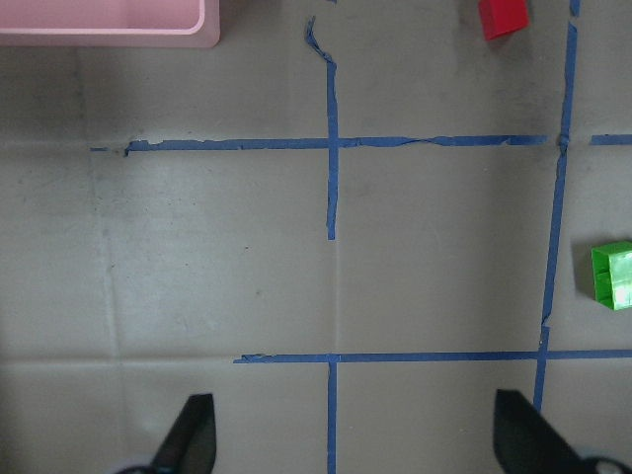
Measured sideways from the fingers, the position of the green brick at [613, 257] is 289 mm right.
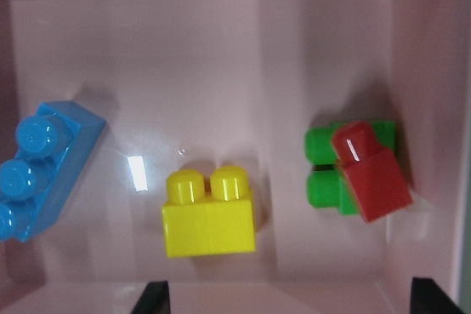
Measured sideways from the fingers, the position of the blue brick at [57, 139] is 137 mm left.
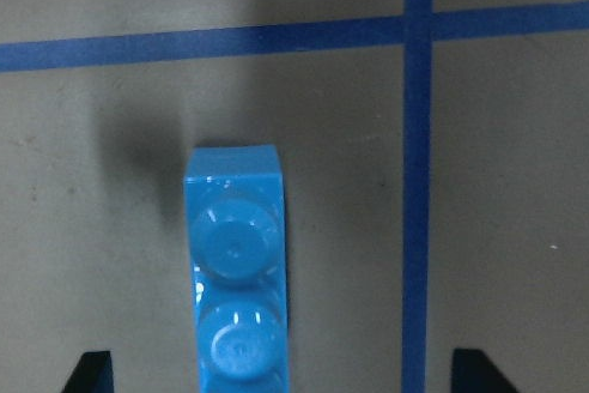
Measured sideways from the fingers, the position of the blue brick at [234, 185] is 15 mm left.
